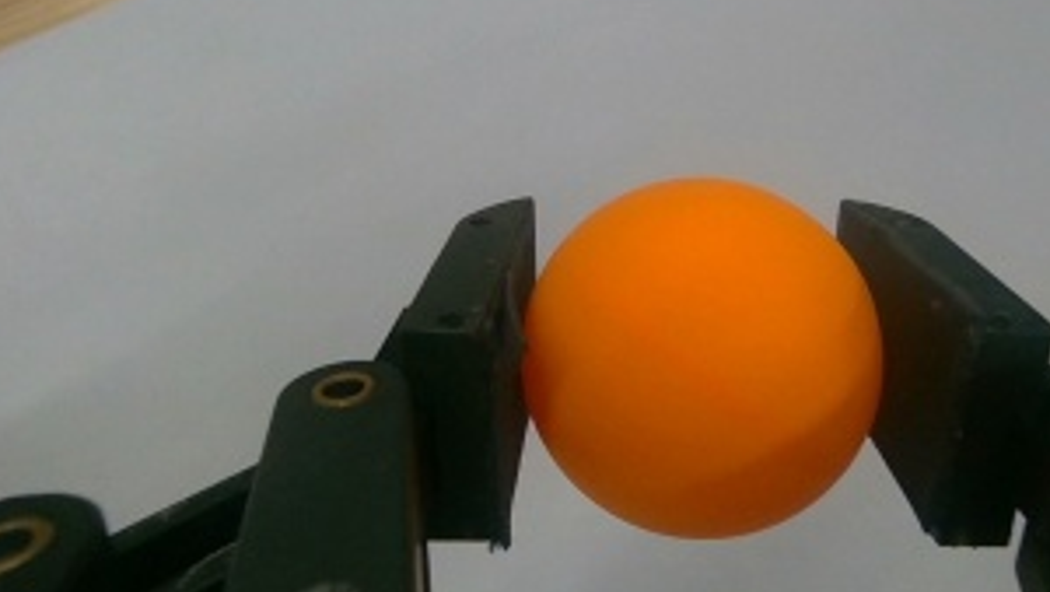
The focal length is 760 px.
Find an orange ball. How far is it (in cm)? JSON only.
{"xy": [705, 366], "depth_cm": 7.9}
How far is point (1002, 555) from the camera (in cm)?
20.3
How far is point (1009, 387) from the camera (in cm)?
7.5
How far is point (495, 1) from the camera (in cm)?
28.5
